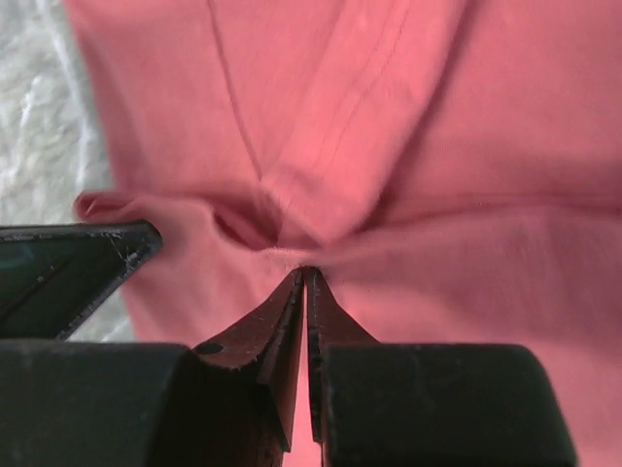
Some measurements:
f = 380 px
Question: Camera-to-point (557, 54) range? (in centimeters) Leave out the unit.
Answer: 11.5

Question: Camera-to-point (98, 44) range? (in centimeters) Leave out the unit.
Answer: 18.5

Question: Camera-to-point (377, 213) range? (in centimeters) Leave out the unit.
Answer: 15.2

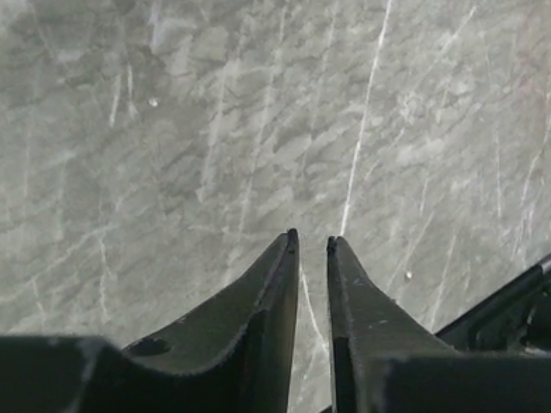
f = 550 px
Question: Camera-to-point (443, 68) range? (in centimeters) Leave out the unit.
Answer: 37.9

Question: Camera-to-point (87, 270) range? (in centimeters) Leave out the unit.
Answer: 28.3

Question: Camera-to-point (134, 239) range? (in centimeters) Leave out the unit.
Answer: 29.2

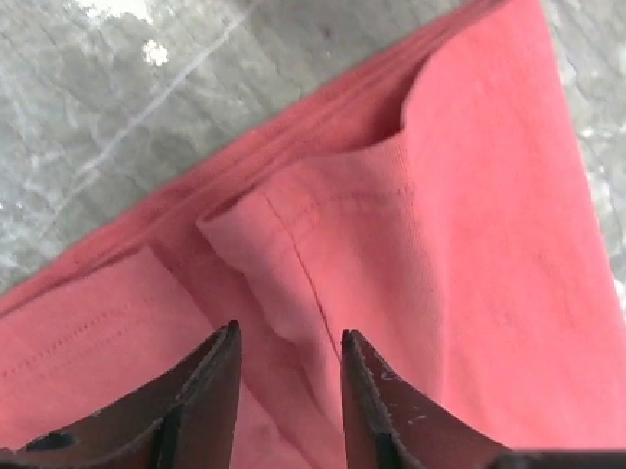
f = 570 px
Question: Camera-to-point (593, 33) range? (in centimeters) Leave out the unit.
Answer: 19.3

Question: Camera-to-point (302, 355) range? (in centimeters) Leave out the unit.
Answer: 18.2

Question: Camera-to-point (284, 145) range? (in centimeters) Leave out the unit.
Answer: 16.3

